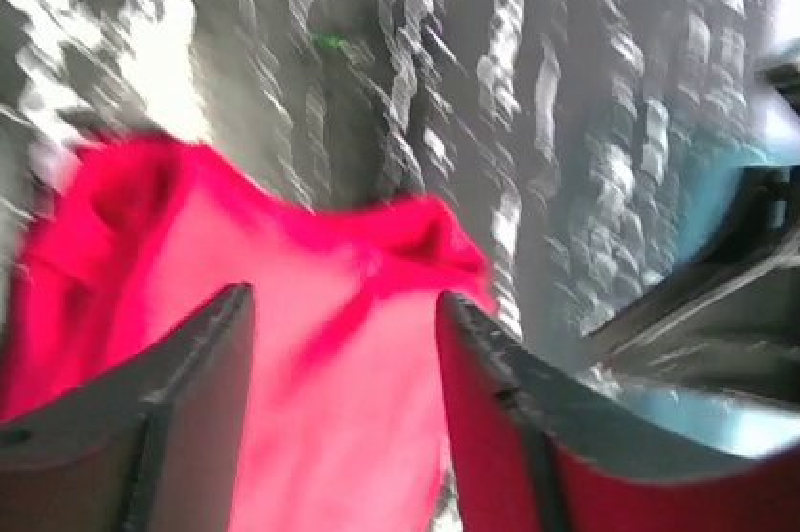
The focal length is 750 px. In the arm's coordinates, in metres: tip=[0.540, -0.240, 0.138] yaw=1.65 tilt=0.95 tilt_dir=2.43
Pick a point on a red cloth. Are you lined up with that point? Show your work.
Red cloth: pixel (154, 224)
Where the gripper would land if it went straight down: (97, 206)
Error right in the image ≈ 0.009 m
Error up in the image ≈ -0.004 m
Image right, in the arm's axes = (cos(yaw), sin(yaw)) = (cos(1.65), sin(1.65)) = (-0.079, 0.997)
Image up, in the arm's axes = (-sin(yaw), cos(yaw)) = (-0.997, -0.079)
Move = error right * image right + error up * image up = 0.009 * (-0.079, 0.997) + (-0.004) * (-0.997, -0.079) = (0.003, 0.009) m
New position = tip + move = (0.540, -0.240) + (0.003, 0.009) = (0.543, -0.231) m
Distance to move = sqrt(0.003^2 + 0.009^2) = 0.009 m
Lined up (within 0.02 m)? 0.009 < 0.02, so yes
